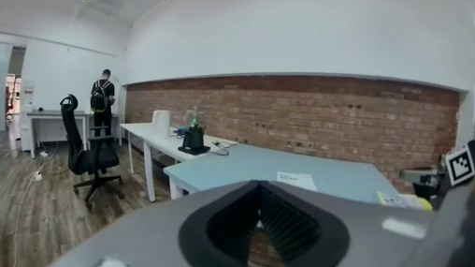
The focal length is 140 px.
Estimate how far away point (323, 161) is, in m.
0.95
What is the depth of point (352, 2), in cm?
80.9
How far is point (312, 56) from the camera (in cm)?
96.1
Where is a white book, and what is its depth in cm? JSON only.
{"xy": [294, 181], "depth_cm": 65.1}
